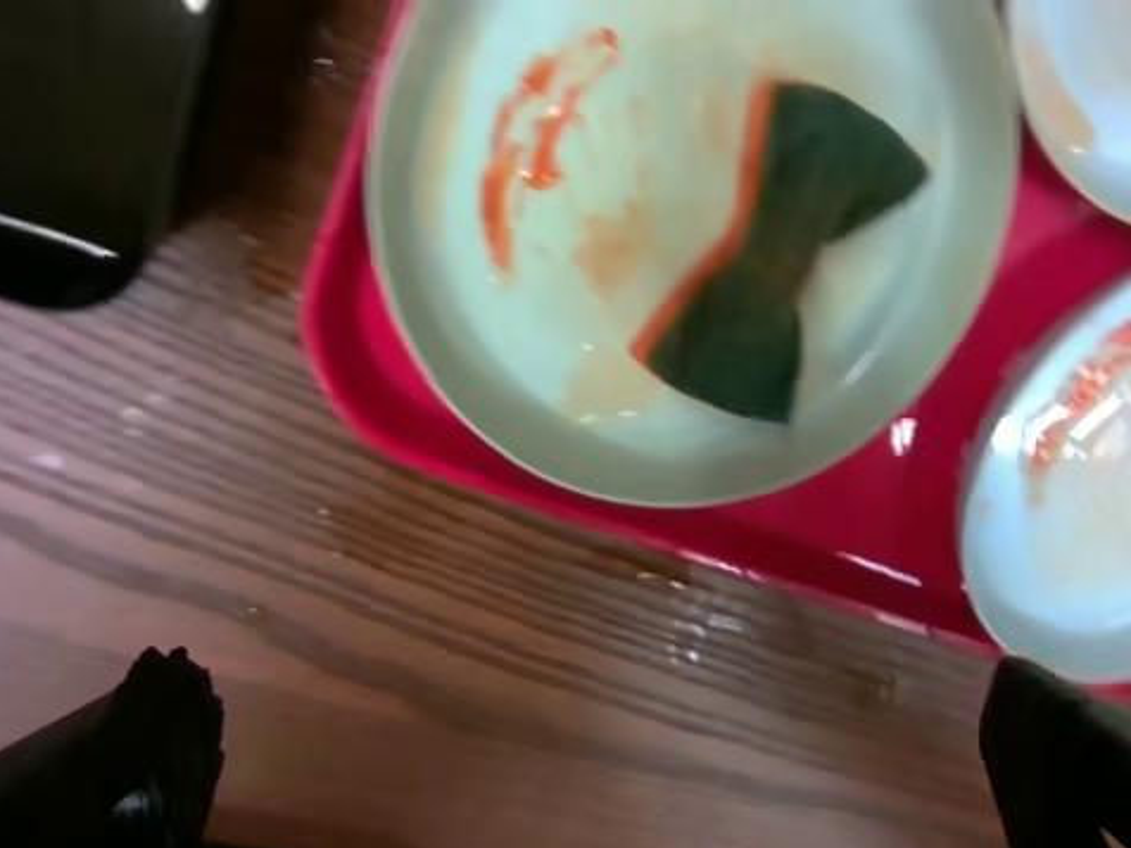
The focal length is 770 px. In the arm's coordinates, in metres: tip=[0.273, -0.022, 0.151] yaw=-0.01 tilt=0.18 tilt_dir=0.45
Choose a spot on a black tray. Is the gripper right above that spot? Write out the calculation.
Black tray: pixel (5, 119)
Where the gripper would land: (518, 349)
Gap right in the image ≈ -0.131 m
Gap up in the image ≈ 0.067 m
Image right, in the arm's axes = (cos(yaw), sin(yaw)) = (cos(-0.01), sin(-0.01)) = (1.000, -0.010)
Image up, in the arm's axes = (-sin(yaw), cos(yaw)) = (0.010, 1.000)
Move = gap right · image right + gap up · image up = -0.131 · (1.000, -0.010) + 0.067 · (0.010, 1.000) = (-0.130, 0.068) m
Target = tip + move = (0.273, -0.022) + (-0.130, 0.068) = (0.143, 0.046) m
Length of the move = √((-0.130)² + 0.068²) = 0.147 m
Lined up (within 0.02 m)? 0.147 ≥ 0.02, so no
